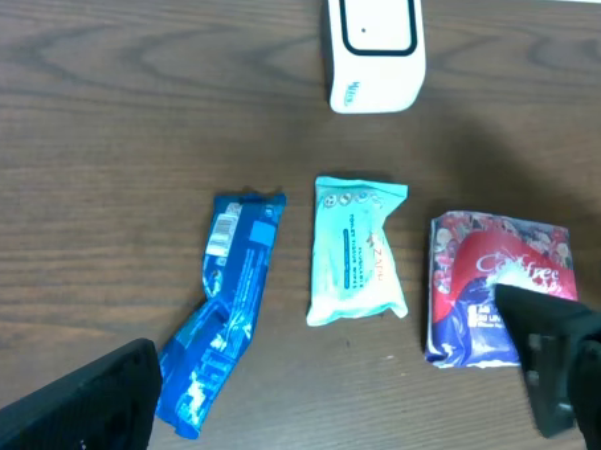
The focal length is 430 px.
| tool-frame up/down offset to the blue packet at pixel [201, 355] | Down by 15.3cm. |
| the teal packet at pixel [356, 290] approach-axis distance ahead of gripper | 20.9cm. |
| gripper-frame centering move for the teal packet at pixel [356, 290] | Left by 0.4cm / down by 13.4cm. |
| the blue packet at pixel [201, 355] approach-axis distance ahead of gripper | 15.8cm. |
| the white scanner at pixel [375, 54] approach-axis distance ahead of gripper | 33.7cm. |
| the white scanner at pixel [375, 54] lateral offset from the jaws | Right by 1.1cm. |
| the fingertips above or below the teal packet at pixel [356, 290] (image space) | Below. |
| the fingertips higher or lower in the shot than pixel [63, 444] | Higher. |
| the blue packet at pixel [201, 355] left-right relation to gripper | Left. |
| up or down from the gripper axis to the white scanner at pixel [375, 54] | Up. |
